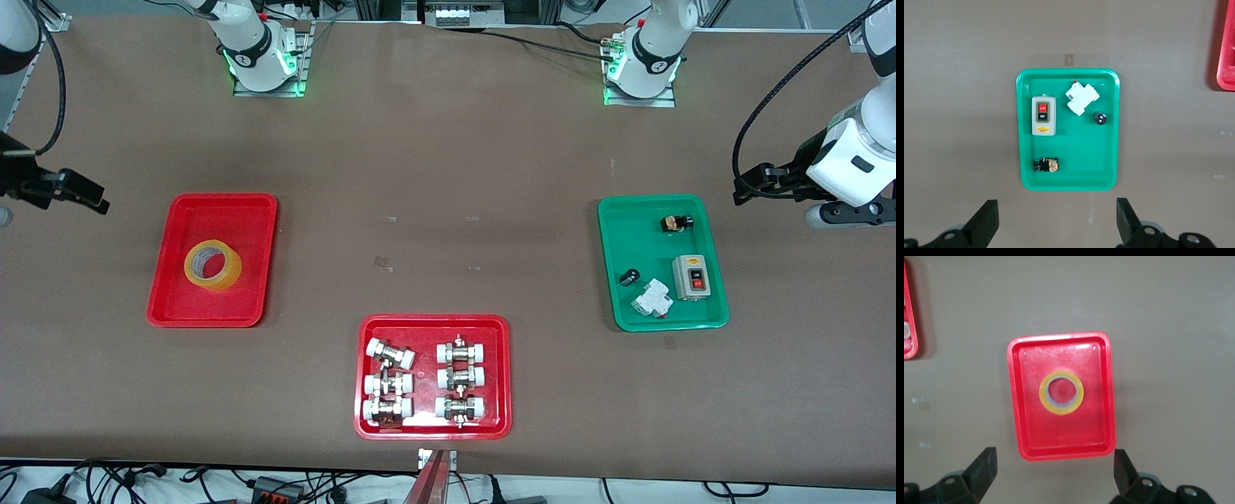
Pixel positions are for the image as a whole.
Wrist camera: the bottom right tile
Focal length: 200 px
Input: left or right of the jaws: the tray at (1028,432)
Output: Left
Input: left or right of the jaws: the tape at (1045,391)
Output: Left
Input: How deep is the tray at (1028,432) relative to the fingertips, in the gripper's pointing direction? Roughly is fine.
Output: 39 cm
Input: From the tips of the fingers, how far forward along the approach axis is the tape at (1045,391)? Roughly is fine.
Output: 34 cm
